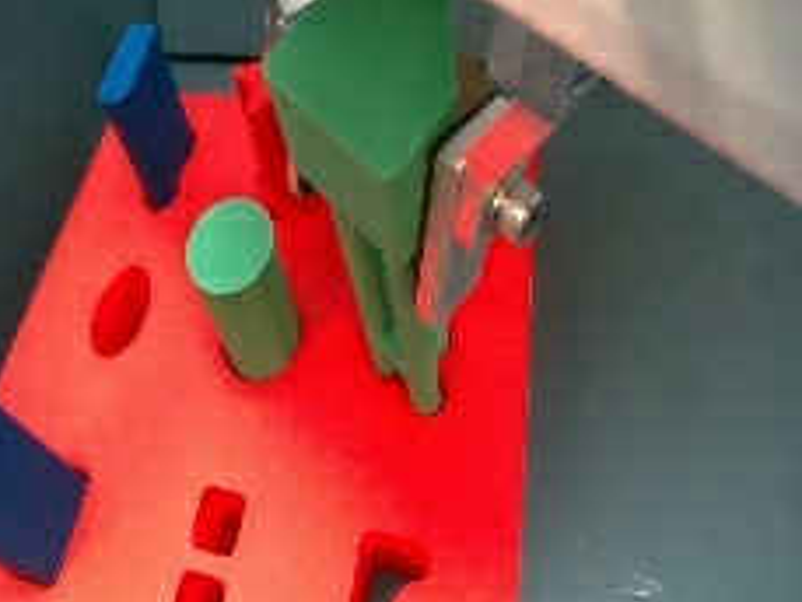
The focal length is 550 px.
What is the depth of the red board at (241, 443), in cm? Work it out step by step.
Physical size ≈ 22.5 cm
Edges: (12, 354), (518, 551)
Size in pixels = sqrt((518 - 12)^2 + (551 - 354)^2) = 543 px
Distance from the camera = focal length * physical size / size in pixels = 550 * 22.5 / 543 = 22.8 cm
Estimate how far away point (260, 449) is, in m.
0.22
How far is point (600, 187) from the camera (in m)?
0.31
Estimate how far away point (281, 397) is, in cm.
22.4
